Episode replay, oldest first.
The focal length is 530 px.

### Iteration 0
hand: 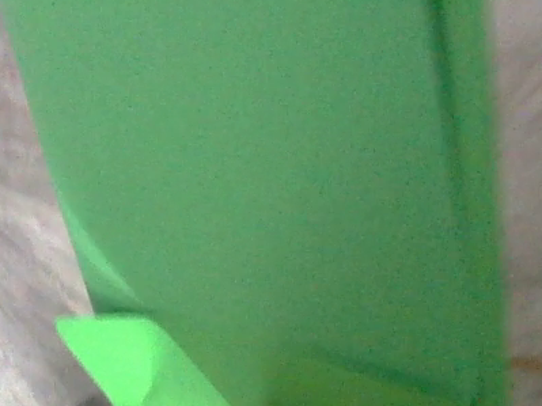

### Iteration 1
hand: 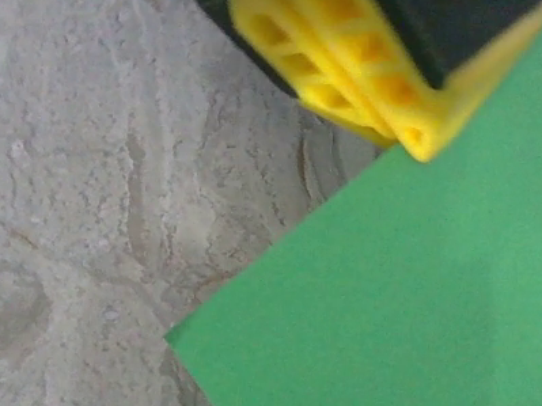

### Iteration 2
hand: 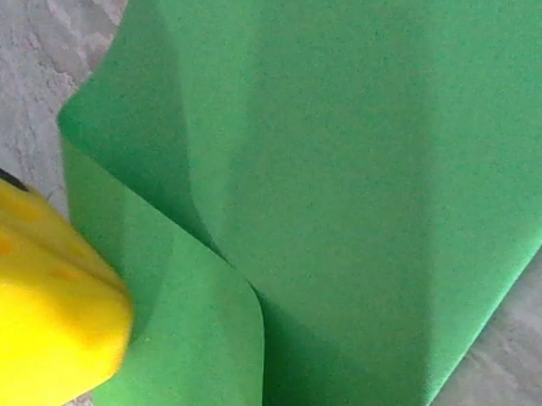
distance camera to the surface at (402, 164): 0.080 meters
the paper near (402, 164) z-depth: 0.080 meters
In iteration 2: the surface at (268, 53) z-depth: 0.096 meters
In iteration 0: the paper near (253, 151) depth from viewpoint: 0.076 meters
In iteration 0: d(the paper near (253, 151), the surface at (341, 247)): 0.019 meters
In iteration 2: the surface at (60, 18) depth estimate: 0.138 meters
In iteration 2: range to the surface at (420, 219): 0.078 meters
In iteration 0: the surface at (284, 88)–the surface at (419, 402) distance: 0.043 meters
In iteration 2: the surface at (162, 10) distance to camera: 0.113 meters
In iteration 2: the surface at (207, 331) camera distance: 0.101 meters
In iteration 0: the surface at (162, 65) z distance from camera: 0.086 meters
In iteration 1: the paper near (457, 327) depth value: 0.141 meters
